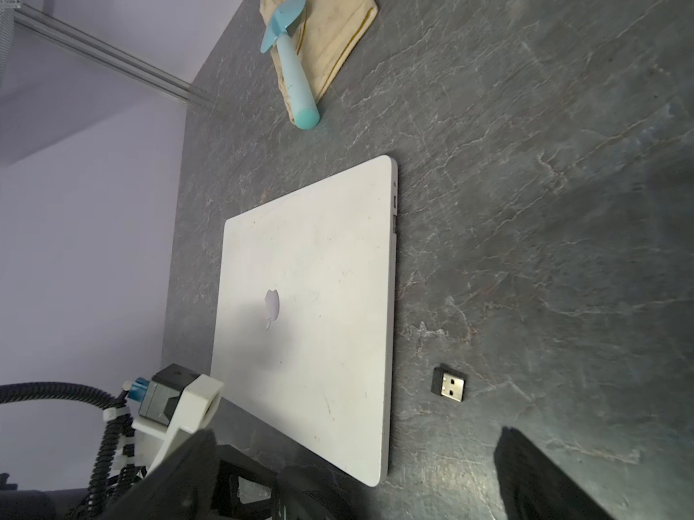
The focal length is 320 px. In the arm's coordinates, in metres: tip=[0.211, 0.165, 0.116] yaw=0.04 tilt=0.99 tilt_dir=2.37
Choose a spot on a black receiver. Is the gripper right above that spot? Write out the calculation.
Black receiver: at (448, 383)
Going straight down, the gripper lands at: (503, 402)
Offset right in the image: about -0.029 m
Offset up in the image: about 0.005 m
Image right, in the arm's axes = (cos(yaw), sin(yaw)) = (cos(0.04), sin(0.04)) = (0.999, 0.040)
Image up, in the arm's axes = (-sin(yaw), cos(yaw)) = (-0.040, 0.999)
Move = offset right * image right + offset up * image up = -0.029 * (0.999, 0.040) + 0.005 * (-0.040, 0.999) = (-0.029, 0.004) m
Target = tip + move = (0.211, 0.165) + (-0.029, 0.004) = (0.182, 0.169) m
Distance to move = sqrt((-0.029)^2 + 0.004^2) = 0.029 m
Lined up (within 0.02 m)? 0.029 >= 0.02, so no
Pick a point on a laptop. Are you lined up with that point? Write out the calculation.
Laptop: at (304, 308)
Going straight down, the gripper lands at: (503, 402)
Offset right in the image: about -0.163 m
Offset up in the image: about 0.052 m
Image right, in the arm's axes = (cos(yaw), sin(yaw)) = (cos(0.04), sin(0.04)) = (0.999, 0.040)
Image up, in the arm's axes = (-sin(yaw), cos(yaw)) = (-0.040, 0.999)
Move = offset right * image right + offset up * image up = -0.163 * (0.999, 0.040) + 0.052 * (-0.040, 0.999) = (-0.165, 0.045) m
Target = tip + move = (0.211, 0.165) + (-0.165, 0.045) = (0.046, 0.210) m
Distance to move = sqrt((-0.165)^2 + 0.045^2) = 0.171 m
Lined up (within 0.02 m)? 0.171 >= 0.02, so no
